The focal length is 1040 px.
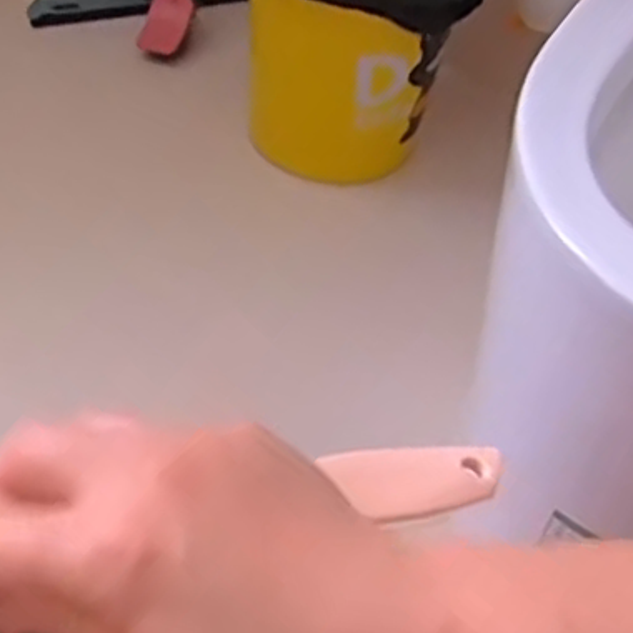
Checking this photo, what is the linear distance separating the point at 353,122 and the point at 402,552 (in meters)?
0.91

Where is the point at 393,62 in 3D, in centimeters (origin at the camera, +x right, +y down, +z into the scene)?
(8.3, -27.4, 110.6)

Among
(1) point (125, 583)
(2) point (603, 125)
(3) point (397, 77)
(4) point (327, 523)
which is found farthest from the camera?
(3) point (397, 77)

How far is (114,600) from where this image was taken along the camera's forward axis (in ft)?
0.90

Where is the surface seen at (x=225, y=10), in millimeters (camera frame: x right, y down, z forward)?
(-122, -409, 1361)

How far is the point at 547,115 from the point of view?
0.68 metres

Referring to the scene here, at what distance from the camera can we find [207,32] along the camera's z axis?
4.467 ft

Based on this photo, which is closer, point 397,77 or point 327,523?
point 327,523

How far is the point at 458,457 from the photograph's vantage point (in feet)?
1.24

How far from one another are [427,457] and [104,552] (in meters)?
0.14

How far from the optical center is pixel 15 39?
1.45 meters

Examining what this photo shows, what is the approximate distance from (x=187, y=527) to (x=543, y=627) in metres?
0.10

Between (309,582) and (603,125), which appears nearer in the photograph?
(309,582)

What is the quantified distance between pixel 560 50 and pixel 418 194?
1.496 ft

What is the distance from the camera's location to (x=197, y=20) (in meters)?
1.38

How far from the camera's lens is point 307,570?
0.28 m

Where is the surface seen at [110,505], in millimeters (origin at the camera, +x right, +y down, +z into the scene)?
(-56, 51, 285)

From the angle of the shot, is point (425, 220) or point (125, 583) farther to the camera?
point (425, 220)

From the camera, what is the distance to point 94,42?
1378mm

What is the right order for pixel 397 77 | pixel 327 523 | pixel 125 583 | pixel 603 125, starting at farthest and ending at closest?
pixel 397 77 > pixel 603 125 > pixel 327 523 > pixel 125 583

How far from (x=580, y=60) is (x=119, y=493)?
2.024 feet

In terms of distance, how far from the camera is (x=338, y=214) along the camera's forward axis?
4.043ft

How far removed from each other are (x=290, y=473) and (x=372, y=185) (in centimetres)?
93.9
